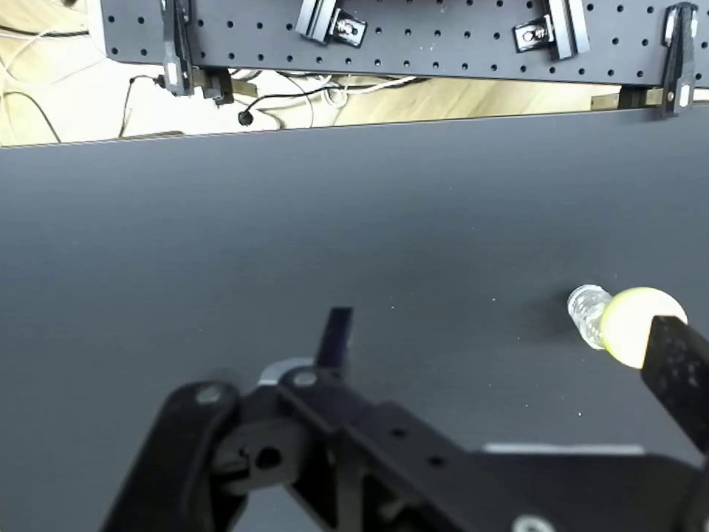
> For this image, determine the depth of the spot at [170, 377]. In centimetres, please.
70.9 cm
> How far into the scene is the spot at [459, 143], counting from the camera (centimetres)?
58.7 cm
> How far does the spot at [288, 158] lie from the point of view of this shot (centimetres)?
61.0 cm
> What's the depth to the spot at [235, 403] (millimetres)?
109 mm
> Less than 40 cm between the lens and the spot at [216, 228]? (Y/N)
N
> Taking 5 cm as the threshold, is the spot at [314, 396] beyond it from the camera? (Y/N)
Y
